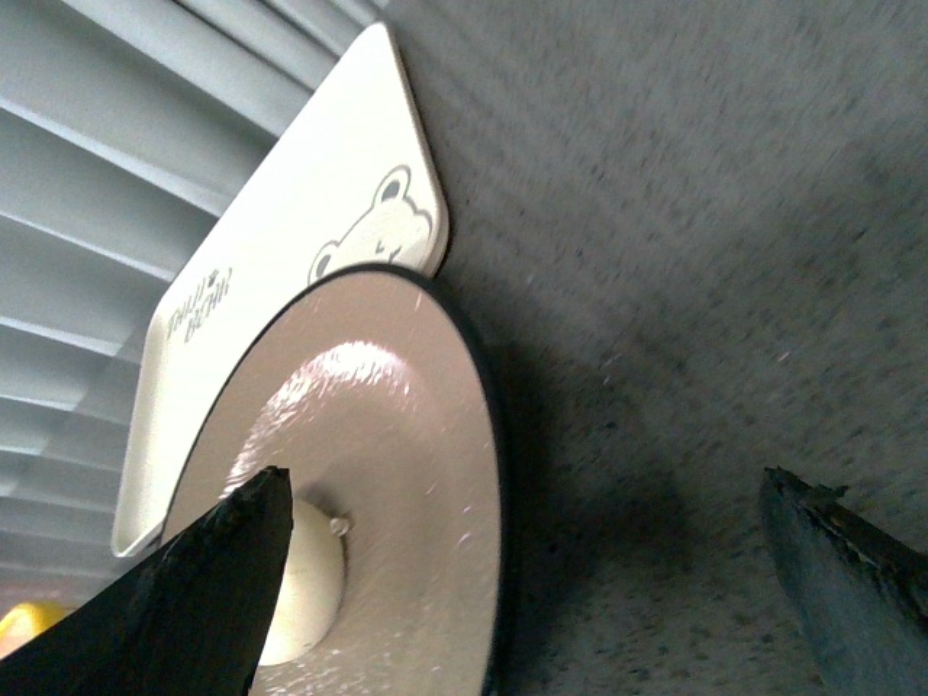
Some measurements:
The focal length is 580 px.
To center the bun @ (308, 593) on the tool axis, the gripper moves 61 mm to the left and 98 mm down.
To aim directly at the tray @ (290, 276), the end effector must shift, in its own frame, down.
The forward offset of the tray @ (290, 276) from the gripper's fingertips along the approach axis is 281 mm.
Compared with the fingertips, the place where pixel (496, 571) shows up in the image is lower.
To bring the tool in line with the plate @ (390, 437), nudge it left.
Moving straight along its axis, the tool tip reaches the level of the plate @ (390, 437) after 94 mm.
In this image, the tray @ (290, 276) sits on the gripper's left.
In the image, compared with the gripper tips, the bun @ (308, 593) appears lower.
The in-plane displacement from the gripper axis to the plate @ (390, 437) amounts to 35 mm to the left and 64 mm down.
